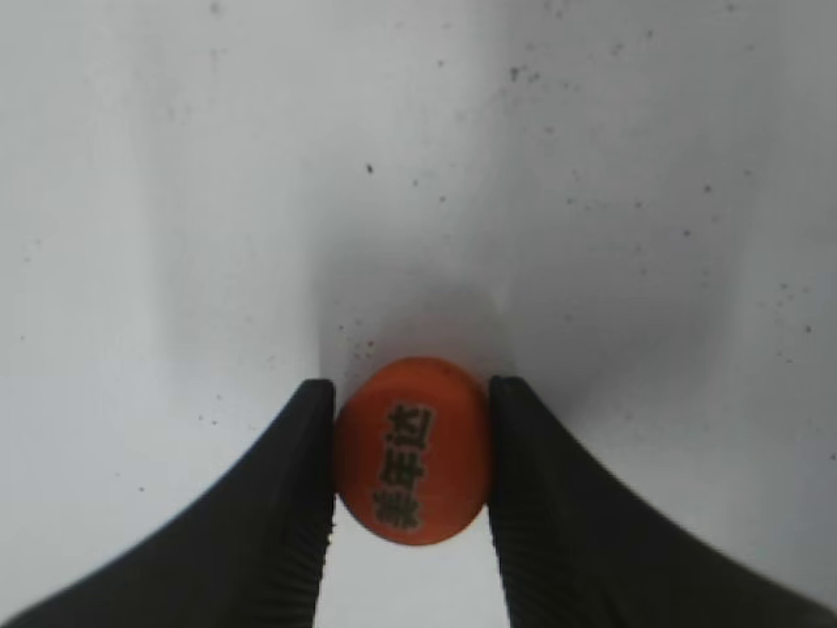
[request] the orange-red cap at column 412, row 449, width
Use millimetres.
[reply] 26 mm
